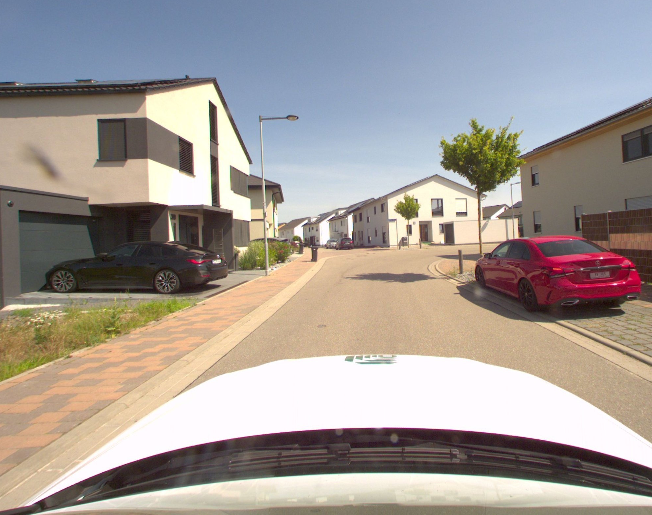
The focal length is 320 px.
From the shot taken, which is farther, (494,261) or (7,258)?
(7,258)

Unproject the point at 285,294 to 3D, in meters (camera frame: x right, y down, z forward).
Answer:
(-1.01, 0.97, 8.97)

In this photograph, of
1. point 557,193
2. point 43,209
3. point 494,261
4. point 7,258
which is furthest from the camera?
point 557,193

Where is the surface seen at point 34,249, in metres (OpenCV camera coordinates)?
(-8.06, -0.27, 10.13)

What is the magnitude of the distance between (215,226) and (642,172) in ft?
59.0

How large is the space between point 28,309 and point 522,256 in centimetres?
1144

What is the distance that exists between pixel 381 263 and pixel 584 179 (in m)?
11.1

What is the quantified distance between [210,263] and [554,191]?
17.6 m

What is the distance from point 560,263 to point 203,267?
8566 millimetres

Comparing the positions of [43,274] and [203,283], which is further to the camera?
[43,274]

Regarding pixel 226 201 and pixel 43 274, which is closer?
pixel 43 274

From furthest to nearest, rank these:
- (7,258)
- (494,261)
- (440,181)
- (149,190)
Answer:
1. (440,181)
2. (149,190)
3. (7,258)
4. (494,261)

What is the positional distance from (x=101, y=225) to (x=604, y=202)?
20.5 meters

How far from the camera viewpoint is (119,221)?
40.9 ft

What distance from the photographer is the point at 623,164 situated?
11834mm

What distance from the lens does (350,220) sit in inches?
2461

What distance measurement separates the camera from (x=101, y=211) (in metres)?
12.0

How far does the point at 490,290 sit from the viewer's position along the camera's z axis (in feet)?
26.6

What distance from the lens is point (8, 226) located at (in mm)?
9164

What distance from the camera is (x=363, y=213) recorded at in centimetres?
4827

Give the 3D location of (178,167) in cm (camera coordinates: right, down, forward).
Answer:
(-552, -343, 1286)

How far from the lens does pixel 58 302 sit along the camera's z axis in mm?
9004

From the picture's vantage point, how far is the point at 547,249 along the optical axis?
562 cm
